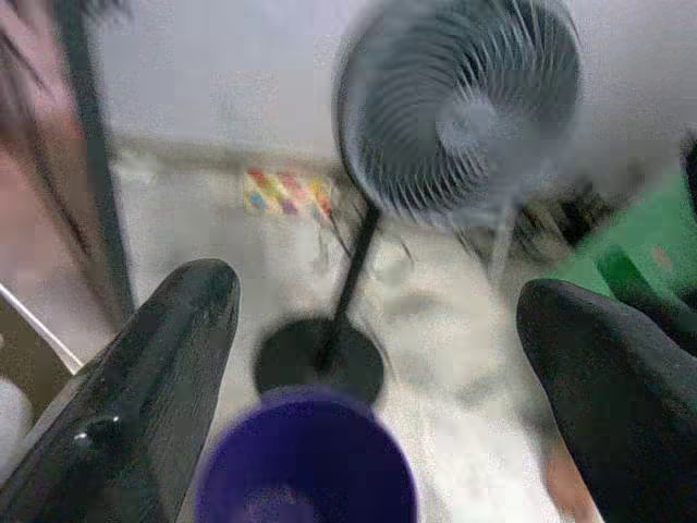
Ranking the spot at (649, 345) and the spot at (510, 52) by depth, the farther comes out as the spot at (510, 52).
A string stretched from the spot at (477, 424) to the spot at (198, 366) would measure 40 inches.
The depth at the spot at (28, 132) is 33 inches.
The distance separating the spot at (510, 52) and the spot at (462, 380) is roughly 31 inches.
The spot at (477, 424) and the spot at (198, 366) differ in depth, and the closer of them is the spot at (198, 366).
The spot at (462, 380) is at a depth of 41 inches.
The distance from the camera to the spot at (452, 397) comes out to 40 inches.
